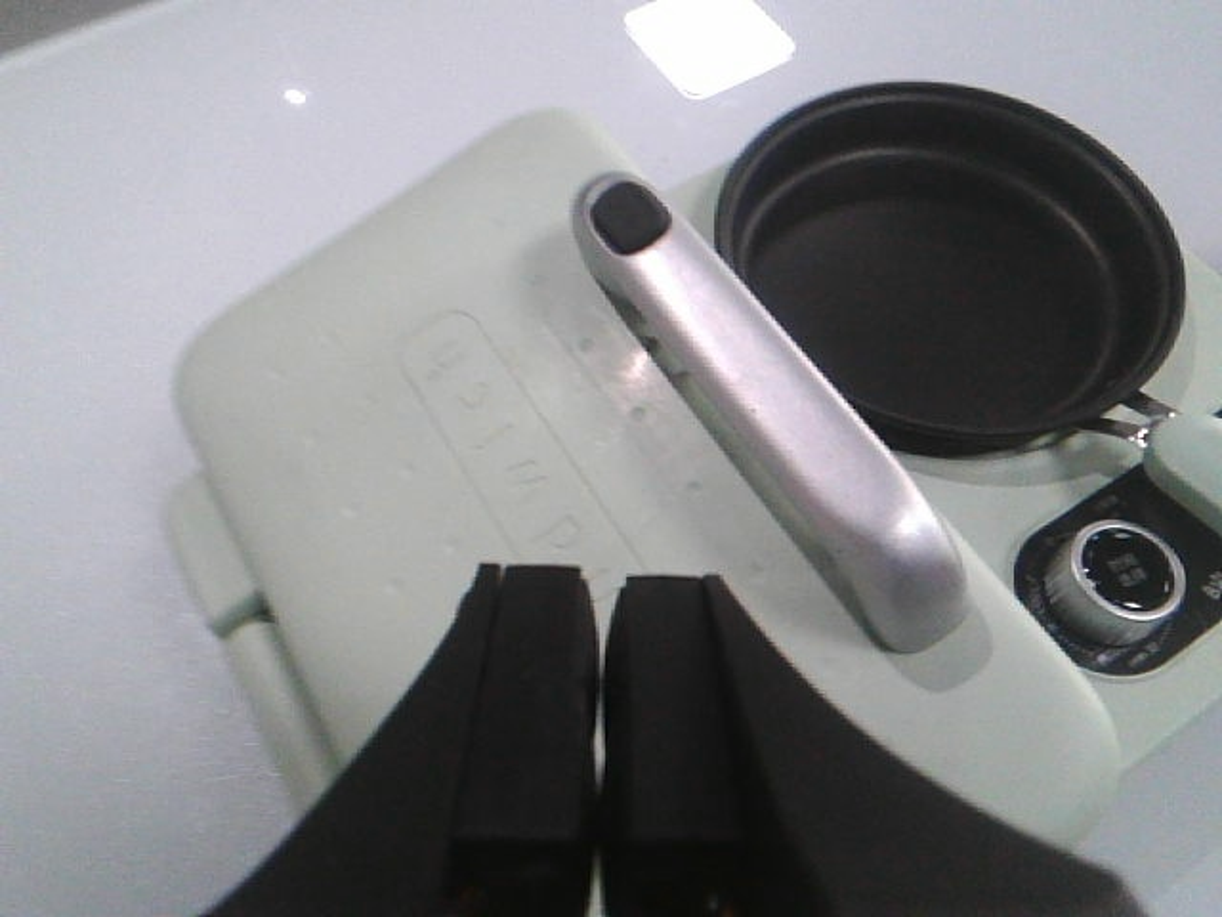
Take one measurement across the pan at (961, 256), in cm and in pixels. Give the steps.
Physical size ≈ 16.4 cm
Edges: (717, 213), (1178, 329)
Size in pixels = √((1178 − 717)² + (329 − 213)²) = 475 px
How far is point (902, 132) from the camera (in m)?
0.392
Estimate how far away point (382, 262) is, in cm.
29.5
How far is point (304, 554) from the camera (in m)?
0.264
